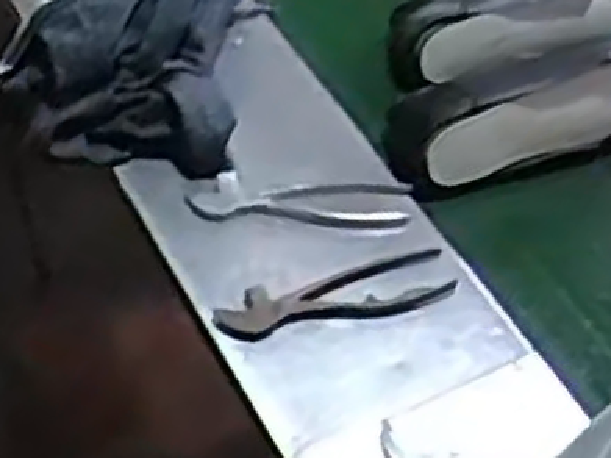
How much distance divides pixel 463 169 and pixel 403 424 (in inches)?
11.29

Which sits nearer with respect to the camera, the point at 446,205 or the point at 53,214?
the point at 446,205

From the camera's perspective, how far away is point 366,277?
101.0 centimetres

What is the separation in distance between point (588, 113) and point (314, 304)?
0.332 metres

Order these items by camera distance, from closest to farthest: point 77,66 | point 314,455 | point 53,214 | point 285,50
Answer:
1. point 314,455
2. point 77,66
3. point 285,50
4. point 53,214

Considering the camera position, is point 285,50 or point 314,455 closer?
point 314,455

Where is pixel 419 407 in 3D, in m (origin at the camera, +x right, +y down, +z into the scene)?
(0.089, 0.139, 0.929)

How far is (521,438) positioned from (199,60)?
0.449m

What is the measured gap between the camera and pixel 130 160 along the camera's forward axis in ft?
3.596

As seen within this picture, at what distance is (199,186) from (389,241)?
0.591 feet

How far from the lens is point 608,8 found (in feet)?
3.985

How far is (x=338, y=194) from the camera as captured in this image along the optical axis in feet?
3.527

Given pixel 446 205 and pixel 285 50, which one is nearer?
pixel 446 205

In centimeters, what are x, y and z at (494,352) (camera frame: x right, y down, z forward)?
(15.3, 10.0, 97.0)

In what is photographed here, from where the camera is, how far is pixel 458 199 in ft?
3.624

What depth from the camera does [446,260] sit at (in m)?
1.031

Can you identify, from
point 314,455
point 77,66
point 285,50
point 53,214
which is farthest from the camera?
point 53,214

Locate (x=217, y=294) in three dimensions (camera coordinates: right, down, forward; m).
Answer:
(-0.074, 0.055, 1.003)

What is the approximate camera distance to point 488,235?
107.8 cm

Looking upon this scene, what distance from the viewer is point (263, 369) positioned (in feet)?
3.153

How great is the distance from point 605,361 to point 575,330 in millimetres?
39

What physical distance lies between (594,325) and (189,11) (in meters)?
0.453

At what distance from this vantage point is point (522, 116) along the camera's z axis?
3.584ft
